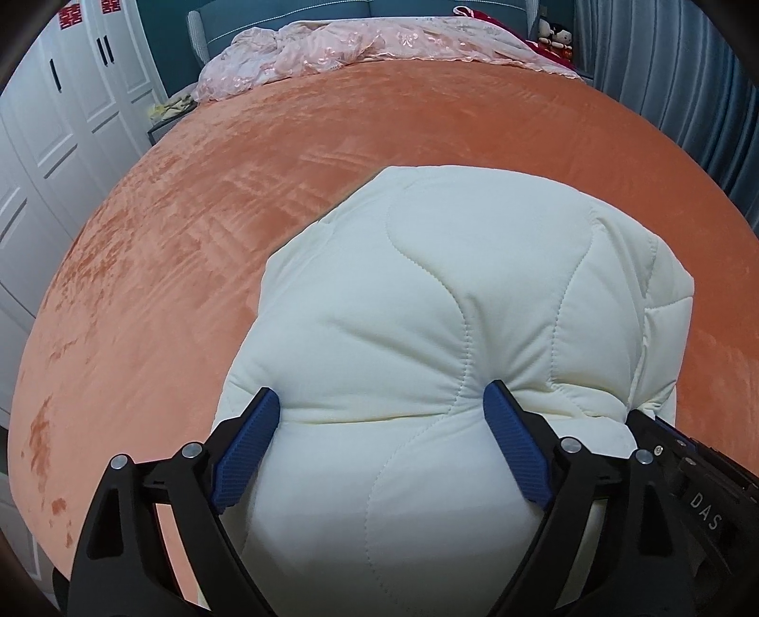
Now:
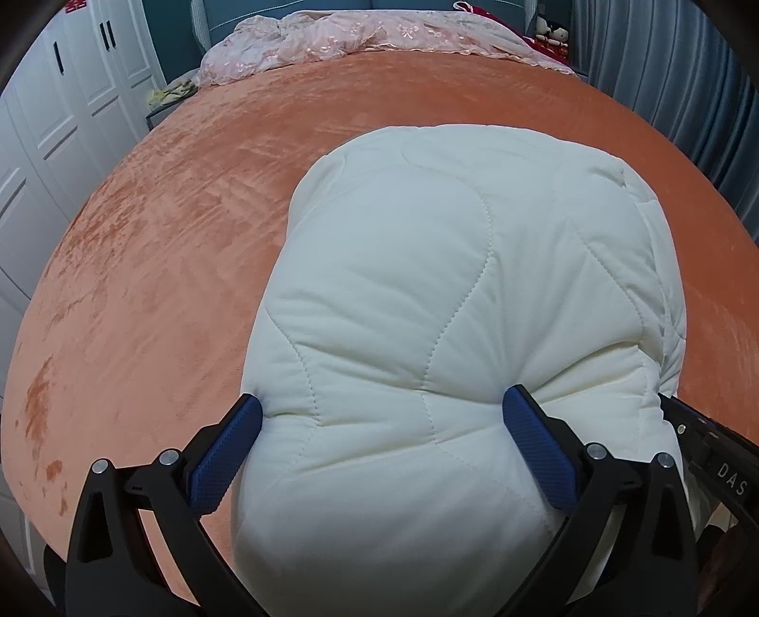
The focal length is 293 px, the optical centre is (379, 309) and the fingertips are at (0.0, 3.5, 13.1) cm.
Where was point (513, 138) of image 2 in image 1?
[507, 191]
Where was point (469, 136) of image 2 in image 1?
[465, 187]
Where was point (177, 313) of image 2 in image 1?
[159, 374]
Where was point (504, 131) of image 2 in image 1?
[500, 179]
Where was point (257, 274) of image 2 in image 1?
[228, 342]
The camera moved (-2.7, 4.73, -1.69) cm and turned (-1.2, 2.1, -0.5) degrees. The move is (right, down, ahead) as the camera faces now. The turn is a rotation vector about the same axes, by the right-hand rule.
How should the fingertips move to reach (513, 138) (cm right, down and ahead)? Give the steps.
Match in image 1: (507, 191)
Lens distortion: too large to triangulate
Depth ≈ 14.8 cm
Right of the camera ≈ 8.5 cm
Down from the camera ≈ -10.8 cm
Offset = (right, down, depth) − fingertips = (8.5, -10.8, 14.8) − (0.0, 3.5, 13.1) = (8.5, -14.3, 1.7) cm
Is that point where the fingertips would close? no
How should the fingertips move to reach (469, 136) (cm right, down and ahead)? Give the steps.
Match in image 1: (465, 187)
Lens distortion: too large to triangulate
Depth ≈ 15.3 cm
Right of the camera ≈ 5.6 cm
Down from the camera ≈ -10.7 cm
Offset = (right, down, depth) − fingertips = (5.6, -10.7, 15.3) − (0.0, 3.5, 13.1) = (5.6, -14.2, 2.2) cm
Is that point where the fingertips would close? no
